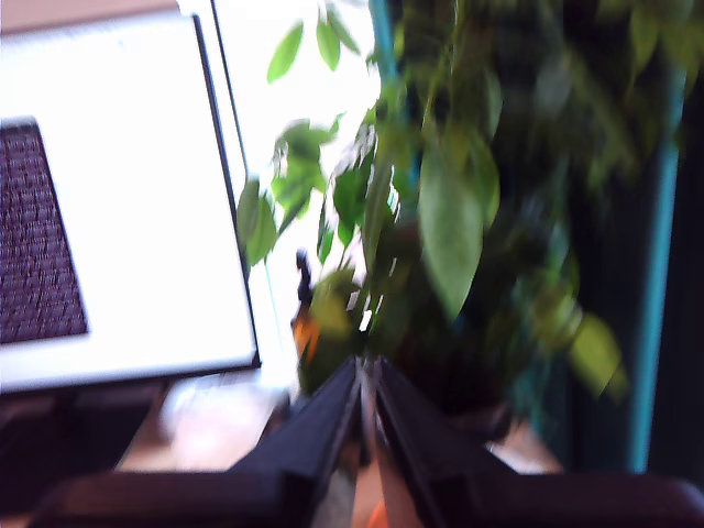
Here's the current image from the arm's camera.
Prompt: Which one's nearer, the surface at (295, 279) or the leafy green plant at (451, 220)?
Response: The leafy green plant at (451, 220).

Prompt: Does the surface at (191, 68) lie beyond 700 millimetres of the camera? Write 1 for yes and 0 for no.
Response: 0

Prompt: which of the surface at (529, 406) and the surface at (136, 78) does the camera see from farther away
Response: The surface at (529, 406).

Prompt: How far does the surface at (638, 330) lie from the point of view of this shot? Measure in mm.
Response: About 589 millimetres.

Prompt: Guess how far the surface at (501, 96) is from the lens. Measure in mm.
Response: About 477 millimetres.

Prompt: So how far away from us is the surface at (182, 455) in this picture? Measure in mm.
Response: About 562 millimetres.

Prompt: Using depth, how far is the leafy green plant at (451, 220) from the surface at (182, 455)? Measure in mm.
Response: About 461 millimetres.

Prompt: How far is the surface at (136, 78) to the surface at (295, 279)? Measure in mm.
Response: About 273 millimetres.

